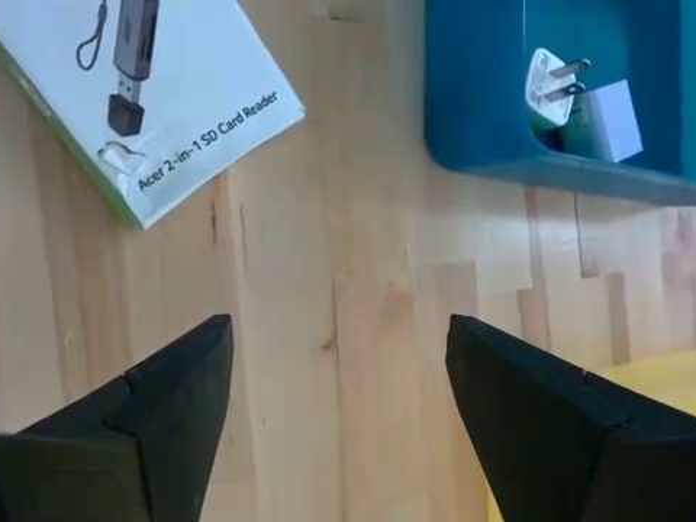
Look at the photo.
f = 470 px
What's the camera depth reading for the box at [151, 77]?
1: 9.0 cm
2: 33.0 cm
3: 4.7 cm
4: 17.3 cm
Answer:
4
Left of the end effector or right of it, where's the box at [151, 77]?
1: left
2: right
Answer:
1
